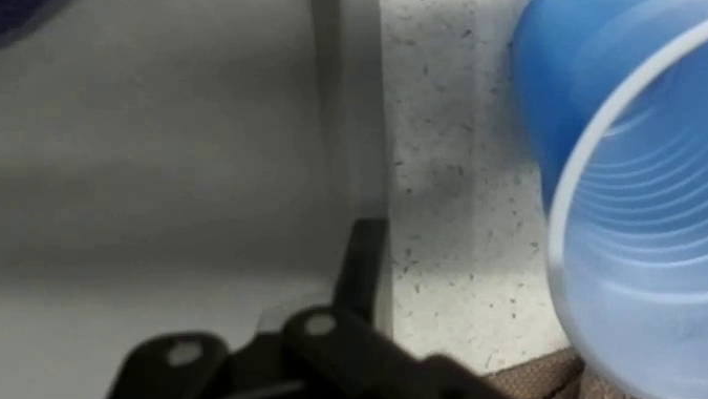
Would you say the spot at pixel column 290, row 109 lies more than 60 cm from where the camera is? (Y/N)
N
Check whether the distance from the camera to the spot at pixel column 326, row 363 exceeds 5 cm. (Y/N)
Y
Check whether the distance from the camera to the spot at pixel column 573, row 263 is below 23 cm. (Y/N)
Y
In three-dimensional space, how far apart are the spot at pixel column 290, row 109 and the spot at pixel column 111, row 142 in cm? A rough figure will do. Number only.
6
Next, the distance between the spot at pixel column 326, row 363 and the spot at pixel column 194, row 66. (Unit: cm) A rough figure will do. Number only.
16
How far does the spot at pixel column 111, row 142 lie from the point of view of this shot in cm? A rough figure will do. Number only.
26
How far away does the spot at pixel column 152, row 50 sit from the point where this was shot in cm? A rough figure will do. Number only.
24
